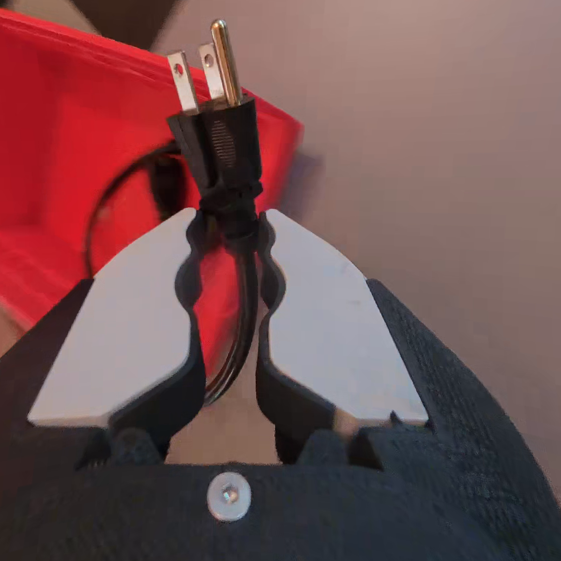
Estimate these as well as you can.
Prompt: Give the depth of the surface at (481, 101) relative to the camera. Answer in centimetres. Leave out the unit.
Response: 22.4

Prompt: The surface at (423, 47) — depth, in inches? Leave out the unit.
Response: 8.9

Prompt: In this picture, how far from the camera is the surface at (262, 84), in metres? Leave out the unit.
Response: 0.267

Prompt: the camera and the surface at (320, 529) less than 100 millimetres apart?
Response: Yes

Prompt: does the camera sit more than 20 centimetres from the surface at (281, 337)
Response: No

